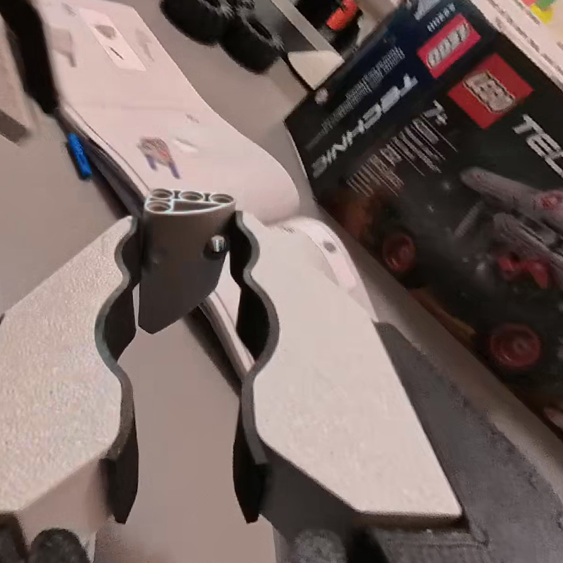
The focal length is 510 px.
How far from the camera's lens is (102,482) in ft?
0.22

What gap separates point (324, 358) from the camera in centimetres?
8.9

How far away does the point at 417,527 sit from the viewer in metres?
0.07

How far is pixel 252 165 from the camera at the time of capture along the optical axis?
0.972ft

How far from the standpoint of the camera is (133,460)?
5.17 inches
